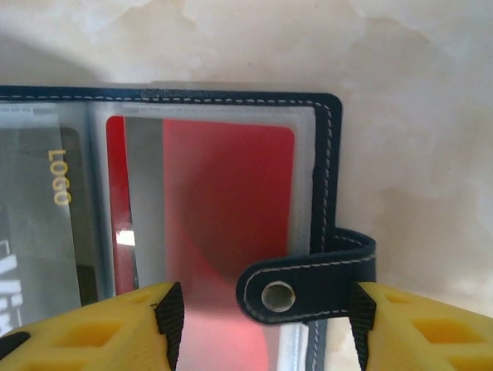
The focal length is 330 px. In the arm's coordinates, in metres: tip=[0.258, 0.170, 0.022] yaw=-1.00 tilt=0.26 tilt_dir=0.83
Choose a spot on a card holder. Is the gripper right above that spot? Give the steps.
Card holder: at (324, 254)
Where the gripper would land: (267, 298)
Error right in the picture ≈ 0.016 m
Error up in the picture ≈ 0.012 m
Picture right, in the arm's axes = (cos(yaw), sin(yaw)) = (cos(-1.00), sin(-1.00)) = (0.540, -0.841)
Picture up, in the arm's axes = (-sin(yaw), cos(yaw)) = (0.841, 0.540)
Move = error right × picture right + error up × picture up = 0.016 × (0.540, -0.841) + 0.012 × (0.841, 0.540) = (0.019, -0.007) m
Goal = tip + move = (0.258, 0.170) + (0.019, -0.007) = (0.277, 0.163) m
Length of the move = √(0.019² + (-0.007)²) = 0.02025 m
Lined up (within 0.02 m)? 0.02025 ≥ 0.02, so no
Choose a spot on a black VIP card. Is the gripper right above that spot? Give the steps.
Black VIP card: at (46, 233)
Where the gripper would land: (267, 298)
Error right in the picture ≈ -0.071 m
Error up in the picture ≈ 0.015 m
Picture right, in the arm's axes = (cos(yaw), sin(yaw)) = (cos(-1.00), sin(-1.00)) = (0.540, -0.841)
Picture up, in the arm's axes = (-sin(yaw), cos(yaw)) = (0.841, 0.540)
Move = error right × picture right + error up × picture up = -0.071 × (0.540, -0.841) + 0.015 × (0.841, 0.540) = (-0.026, 0.068) m
Goal = tip + move = (0.258, 0.170) + (-0.026, 0.068) = (0.232, 0.238) m
Length of the move = √((-0.026)² + 0.068²) = 0.073 m
Lined up (within 0.02 m)? 0.073 ≥ 0.02, so no
